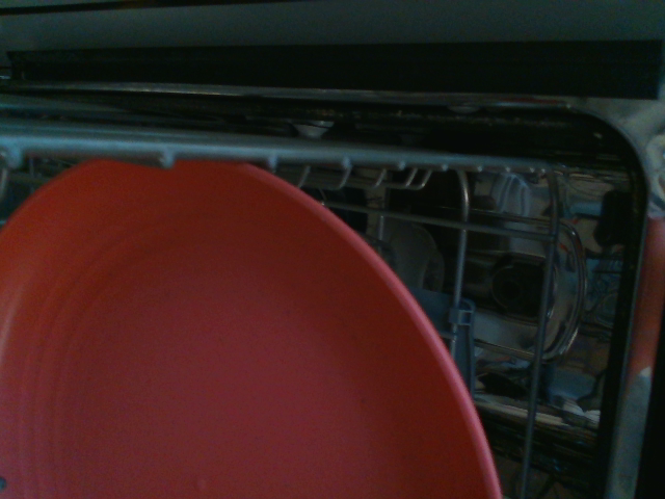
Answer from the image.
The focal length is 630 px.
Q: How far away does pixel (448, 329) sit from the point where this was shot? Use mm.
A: 414mm
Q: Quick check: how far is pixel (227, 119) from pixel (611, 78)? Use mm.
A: 268mm
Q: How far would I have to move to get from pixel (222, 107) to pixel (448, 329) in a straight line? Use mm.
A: 214mm
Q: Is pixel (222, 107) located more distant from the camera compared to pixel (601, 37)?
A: Yep
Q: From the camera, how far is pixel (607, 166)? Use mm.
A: 318mm
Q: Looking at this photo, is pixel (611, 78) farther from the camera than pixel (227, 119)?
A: Nope
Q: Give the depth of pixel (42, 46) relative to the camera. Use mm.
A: 513mm
